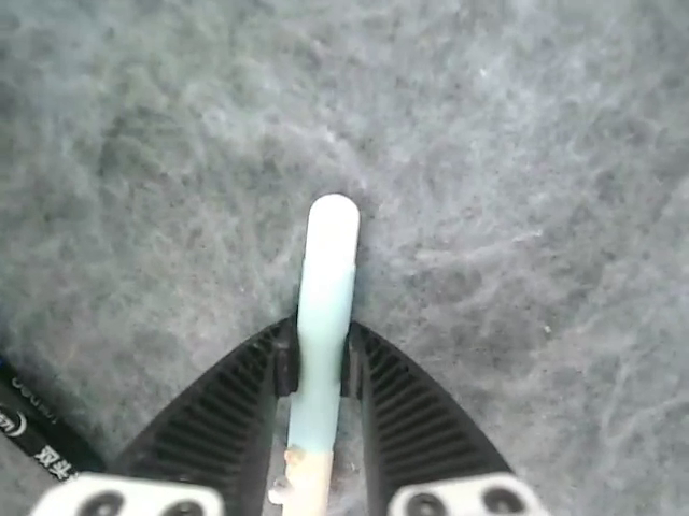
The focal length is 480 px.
More than 5.6 cm between the camera and pixel (218, 462)?
a) No b) Yes

b)

Looking at this photo, what's the depth of pixel (228, 456)?
a) 5 cm b) 14 cm c) 9 cm

c)

Would pixel (44, 54) be more than 4 cm from the camera in this shot?
a) No b) Yes

b)

Give me the depth of pixel (457, 455).
a) 2 cm b) 9 cm c) 4 cm d) 1 cm

b)

